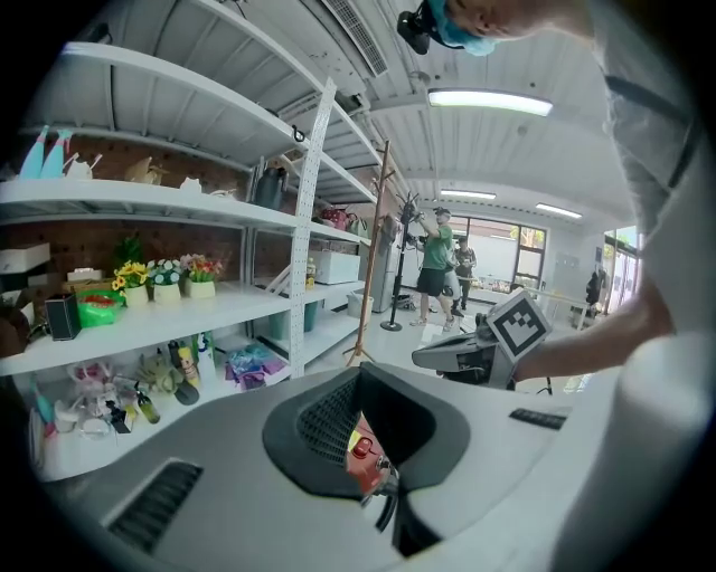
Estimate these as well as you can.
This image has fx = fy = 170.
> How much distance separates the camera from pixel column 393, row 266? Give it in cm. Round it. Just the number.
266
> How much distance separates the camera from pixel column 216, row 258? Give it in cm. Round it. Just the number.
96
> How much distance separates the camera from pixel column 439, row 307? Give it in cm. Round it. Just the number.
337
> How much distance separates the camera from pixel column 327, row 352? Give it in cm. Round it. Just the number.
144
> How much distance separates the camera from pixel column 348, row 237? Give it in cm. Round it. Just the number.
124
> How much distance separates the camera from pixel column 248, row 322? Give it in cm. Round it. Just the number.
118
